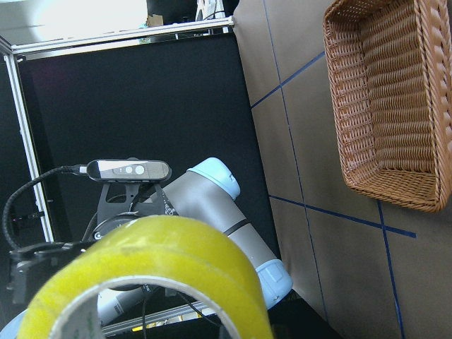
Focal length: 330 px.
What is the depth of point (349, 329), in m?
0.930
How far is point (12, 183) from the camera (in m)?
1.294
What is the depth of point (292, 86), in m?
0.967
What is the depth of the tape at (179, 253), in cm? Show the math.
True size ≈ 7.5 cm
Edge pixels: (52, 277), (257, 277)
Size in pixels = 257 - 52 = 205 px
Depth = focal length * true size / size in pixels = 330 * 7.5 / 205 = 12.1 cm
